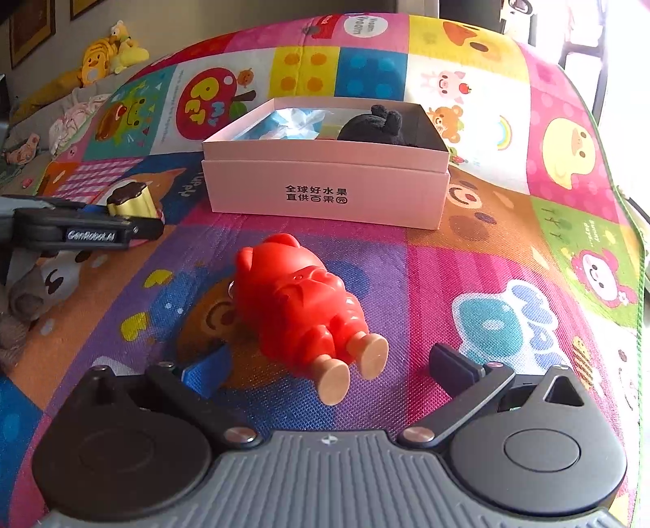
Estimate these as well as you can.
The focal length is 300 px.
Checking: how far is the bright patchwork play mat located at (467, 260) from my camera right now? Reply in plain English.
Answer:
Depth: 207 mm.
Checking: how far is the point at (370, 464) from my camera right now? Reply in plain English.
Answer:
Depth: 49 mm.
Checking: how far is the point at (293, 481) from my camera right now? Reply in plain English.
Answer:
Depth: 44 mm.
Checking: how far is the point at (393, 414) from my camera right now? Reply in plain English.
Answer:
Depth: 127 mm.
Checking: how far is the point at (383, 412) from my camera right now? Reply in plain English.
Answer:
Depth: 128 mm.
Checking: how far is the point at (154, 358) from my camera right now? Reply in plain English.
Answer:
Depth: 147 mm.
